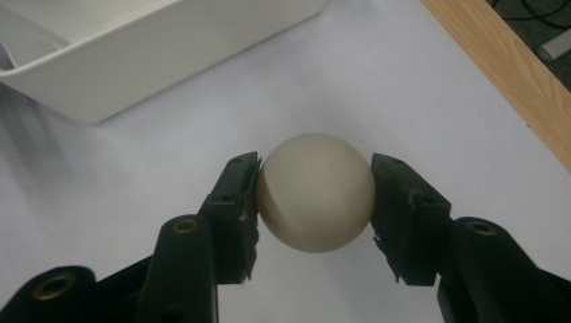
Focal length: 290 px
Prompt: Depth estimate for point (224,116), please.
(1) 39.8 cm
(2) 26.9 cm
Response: (2) 26.9 cm

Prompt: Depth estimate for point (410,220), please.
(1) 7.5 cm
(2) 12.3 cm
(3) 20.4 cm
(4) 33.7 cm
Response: (1) 7.5 cm

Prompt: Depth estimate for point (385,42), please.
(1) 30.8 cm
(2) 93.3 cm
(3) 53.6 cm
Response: (1) 30.8 cm

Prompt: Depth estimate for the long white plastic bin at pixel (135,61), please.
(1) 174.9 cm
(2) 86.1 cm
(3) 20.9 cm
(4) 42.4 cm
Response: (3) 20.9 cm

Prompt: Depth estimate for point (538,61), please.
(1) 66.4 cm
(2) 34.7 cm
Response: (2) 34.7 cm

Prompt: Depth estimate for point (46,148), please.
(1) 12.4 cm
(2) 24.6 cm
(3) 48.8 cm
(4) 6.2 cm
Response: (2) 24.6 cm

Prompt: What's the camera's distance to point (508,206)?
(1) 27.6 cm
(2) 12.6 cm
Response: (1) 27.6 cm

